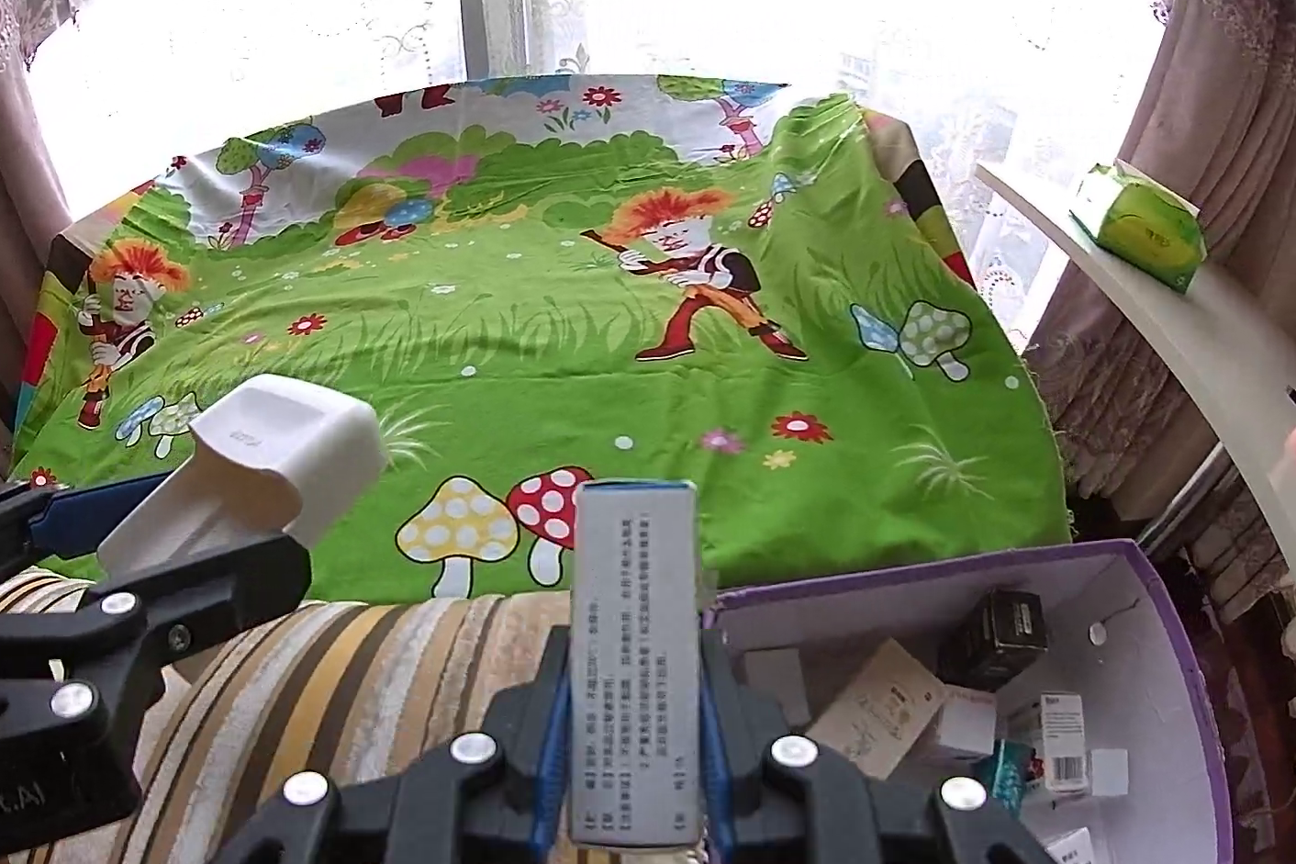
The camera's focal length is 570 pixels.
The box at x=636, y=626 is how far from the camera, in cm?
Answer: 10.3 cm
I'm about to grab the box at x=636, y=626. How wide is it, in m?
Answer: 0.023 m
